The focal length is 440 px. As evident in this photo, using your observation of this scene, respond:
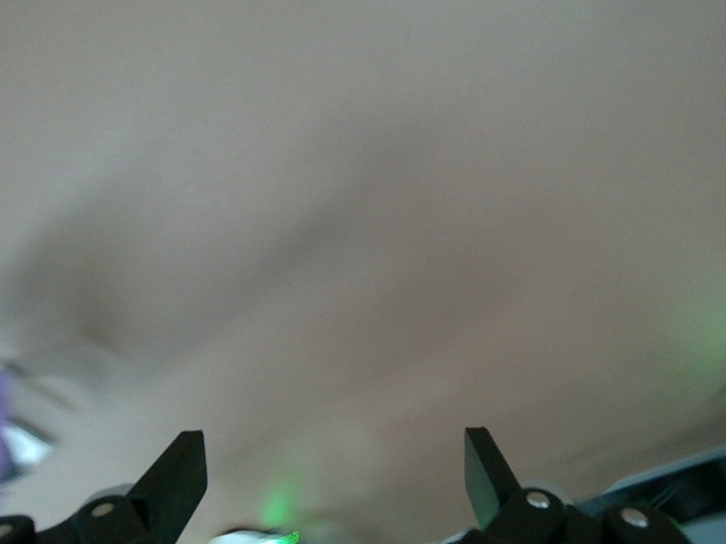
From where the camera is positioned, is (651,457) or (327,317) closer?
(327,317)

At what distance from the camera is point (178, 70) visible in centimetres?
46.1

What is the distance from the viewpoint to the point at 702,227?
490mm

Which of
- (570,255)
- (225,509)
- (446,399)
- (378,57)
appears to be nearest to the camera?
(378,57)

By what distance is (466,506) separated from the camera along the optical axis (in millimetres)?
773

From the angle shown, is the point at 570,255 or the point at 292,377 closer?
the point at 570,255

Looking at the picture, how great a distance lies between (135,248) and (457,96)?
43.7cm

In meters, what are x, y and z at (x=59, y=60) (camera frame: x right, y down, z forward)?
(-0.326, -0.227, 0.463)

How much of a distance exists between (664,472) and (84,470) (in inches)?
40.30

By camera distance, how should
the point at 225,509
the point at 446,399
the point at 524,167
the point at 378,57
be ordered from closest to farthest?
the point at 378,57
the point at 524,167
the point at 446,399
the point at 225,509

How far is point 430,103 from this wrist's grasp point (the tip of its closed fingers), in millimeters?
382

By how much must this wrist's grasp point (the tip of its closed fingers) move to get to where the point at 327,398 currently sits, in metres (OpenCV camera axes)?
(-0.048, 0.130, 0.503)

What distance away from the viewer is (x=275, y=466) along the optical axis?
2.518 feet

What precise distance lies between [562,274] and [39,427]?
2.966 feet

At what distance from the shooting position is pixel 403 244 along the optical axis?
53.7cm

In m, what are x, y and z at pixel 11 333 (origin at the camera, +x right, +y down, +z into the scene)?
(-0.543, 0.092, 0.667)

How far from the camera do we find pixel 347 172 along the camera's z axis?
50.0 cm

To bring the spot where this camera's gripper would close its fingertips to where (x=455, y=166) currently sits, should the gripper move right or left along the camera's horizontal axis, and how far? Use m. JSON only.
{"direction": "right", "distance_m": 0.110}

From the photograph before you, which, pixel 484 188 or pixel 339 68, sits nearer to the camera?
pixel 339 68

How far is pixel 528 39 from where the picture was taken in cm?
41.6

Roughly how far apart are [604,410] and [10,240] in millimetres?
859

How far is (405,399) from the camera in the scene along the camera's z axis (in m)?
0.654

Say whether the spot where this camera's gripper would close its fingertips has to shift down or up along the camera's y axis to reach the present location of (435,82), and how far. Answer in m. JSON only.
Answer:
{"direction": "up", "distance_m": 0.254}

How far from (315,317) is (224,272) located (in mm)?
135

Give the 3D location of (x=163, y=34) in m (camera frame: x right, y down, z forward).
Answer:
(-0.207, -0.245, 0.445)

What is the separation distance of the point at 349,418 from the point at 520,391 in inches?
10.21

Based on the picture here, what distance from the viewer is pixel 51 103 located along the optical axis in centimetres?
48.5
